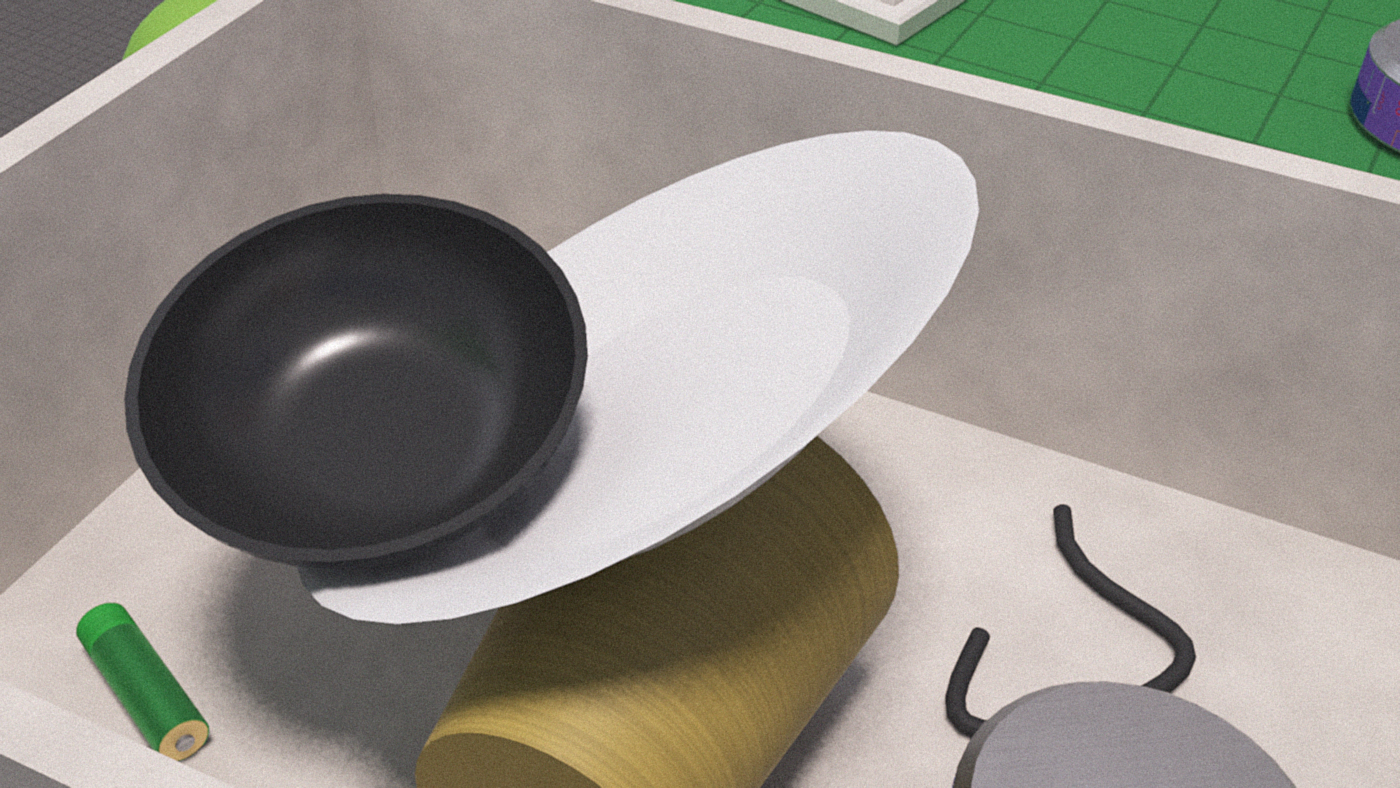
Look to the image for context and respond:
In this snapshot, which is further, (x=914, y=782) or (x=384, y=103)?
(x=384, y=103)

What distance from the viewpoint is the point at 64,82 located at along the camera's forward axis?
219.4 cm

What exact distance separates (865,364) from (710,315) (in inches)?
3.45

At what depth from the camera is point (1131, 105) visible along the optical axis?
26.50 inches

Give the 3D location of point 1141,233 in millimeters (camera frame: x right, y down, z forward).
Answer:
(125, -45, 438)

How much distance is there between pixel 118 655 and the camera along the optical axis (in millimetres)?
404

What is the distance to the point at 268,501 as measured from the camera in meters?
0.364

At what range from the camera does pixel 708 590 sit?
340mm

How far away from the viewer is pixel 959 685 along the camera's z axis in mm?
417

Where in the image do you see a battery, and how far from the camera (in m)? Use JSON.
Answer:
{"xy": [142, 681], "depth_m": 0.398}

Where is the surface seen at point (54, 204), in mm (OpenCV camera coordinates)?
(-171, -50, 410)

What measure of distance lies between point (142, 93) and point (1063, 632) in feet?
0.982

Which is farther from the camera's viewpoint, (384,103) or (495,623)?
(384,103)

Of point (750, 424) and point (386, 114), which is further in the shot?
point (386, 114)

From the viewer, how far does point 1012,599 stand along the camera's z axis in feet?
1.472

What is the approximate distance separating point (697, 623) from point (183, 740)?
146 mm

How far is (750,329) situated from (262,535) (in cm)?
12.4

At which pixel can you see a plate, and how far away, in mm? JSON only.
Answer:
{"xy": [705, 358], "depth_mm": 377}

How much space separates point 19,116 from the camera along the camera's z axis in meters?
2.122
